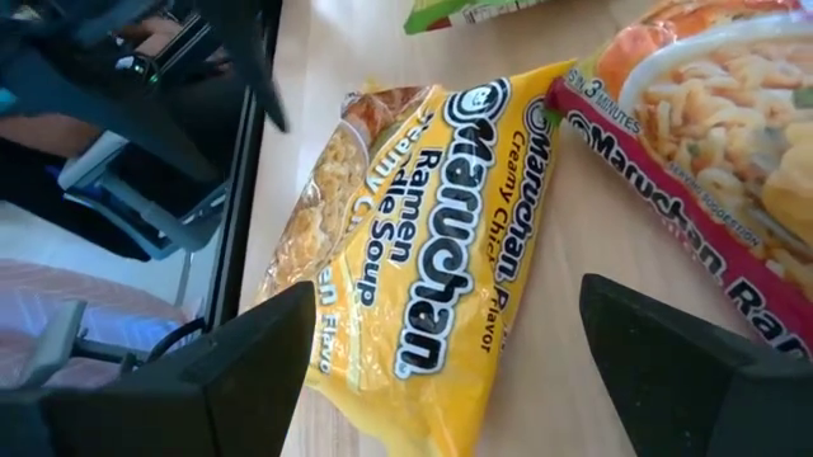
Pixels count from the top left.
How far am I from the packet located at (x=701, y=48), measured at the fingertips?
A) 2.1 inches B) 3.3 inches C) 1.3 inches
B
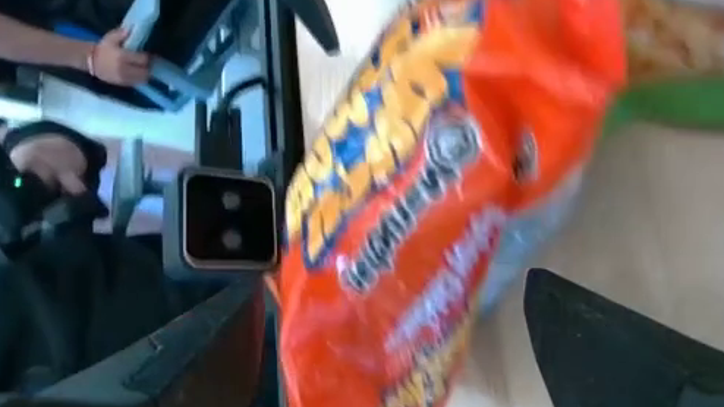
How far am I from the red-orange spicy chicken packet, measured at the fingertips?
1.1 inches
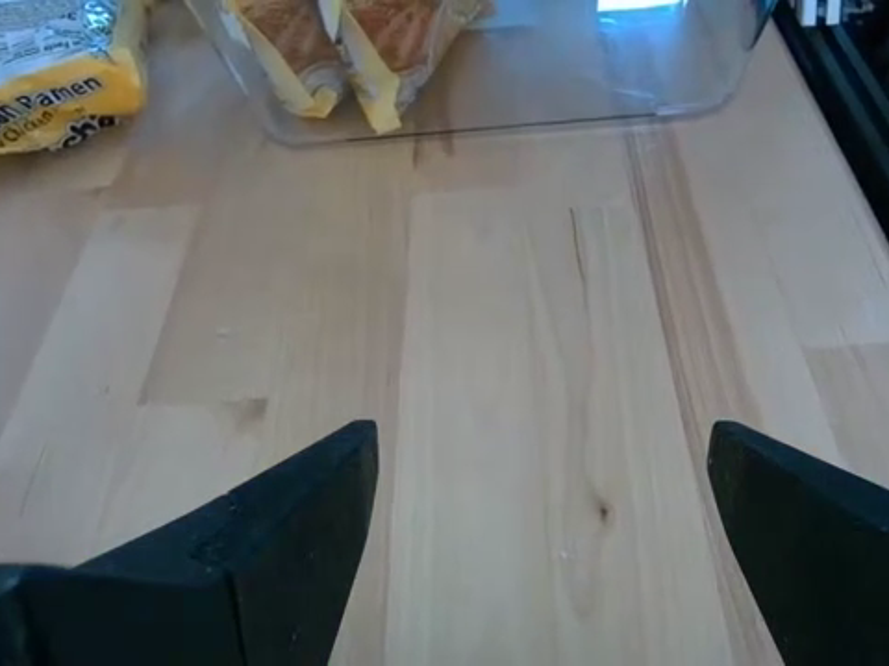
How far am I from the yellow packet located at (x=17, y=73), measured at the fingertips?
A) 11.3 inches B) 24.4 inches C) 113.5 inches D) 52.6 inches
A
